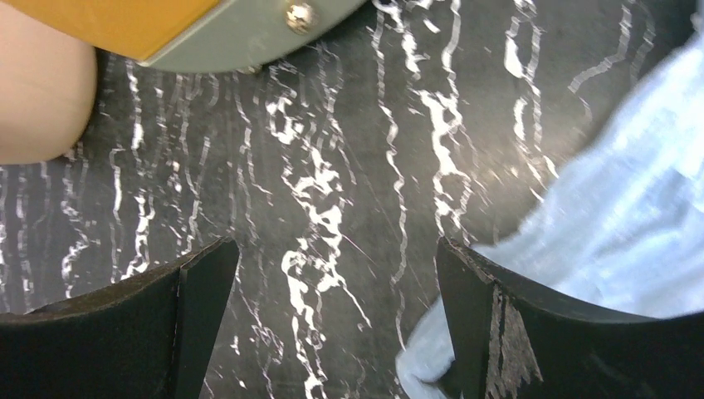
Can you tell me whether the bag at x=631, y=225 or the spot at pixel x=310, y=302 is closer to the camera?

the bag at x=631, y=225

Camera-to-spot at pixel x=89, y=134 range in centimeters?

Around 41.9 centimeters.

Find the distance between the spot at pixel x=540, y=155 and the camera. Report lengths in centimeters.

23.3 centimeters, roughly.

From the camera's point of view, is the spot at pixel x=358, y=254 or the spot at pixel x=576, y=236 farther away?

My answer is the spot at pixel x=358, y=254.

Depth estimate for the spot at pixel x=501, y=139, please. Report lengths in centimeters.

24.2 centimeters from the camera.

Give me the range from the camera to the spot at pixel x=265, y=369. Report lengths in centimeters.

It's 31.4 centimeters away.

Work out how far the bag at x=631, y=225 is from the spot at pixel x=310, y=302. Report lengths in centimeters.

It comes to 22.3 centimeters.

